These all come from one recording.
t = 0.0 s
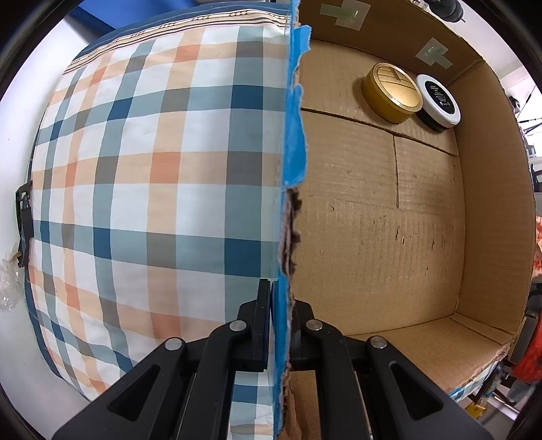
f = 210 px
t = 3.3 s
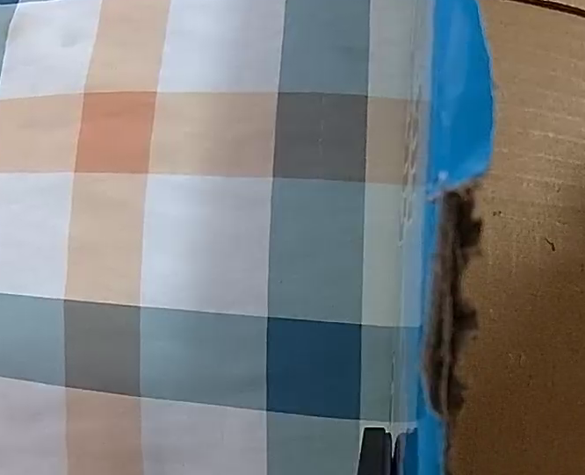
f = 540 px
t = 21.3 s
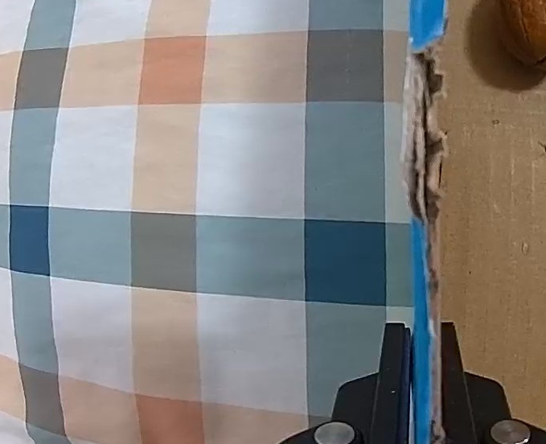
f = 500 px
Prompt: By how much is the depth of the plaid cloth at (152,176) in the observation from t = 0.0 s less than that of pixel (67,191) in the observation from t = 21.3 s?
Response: 4.7 cm

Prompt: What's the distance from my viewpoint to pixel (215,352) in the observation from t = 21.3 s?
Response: About 19.2 cm

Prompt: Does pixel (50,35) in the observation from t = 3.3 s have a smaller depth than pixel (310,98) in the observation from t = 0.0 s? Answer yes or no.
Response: No

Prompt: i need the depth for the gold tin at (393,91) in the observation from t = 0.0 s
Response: About 14.2 cm

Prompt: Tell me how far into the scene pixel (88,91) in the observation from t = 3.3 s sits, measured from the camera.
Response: About 18.8 cm

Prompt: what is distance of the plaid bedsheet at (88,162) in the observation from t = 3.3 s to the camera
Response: About 18.4 cm

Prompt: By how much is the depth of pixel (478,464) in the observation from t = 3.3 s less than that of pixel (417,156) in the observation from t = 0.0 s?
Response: 2.7 cm

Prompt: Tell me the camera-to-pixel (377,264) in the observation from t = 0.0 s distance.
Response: About 16.9 cm

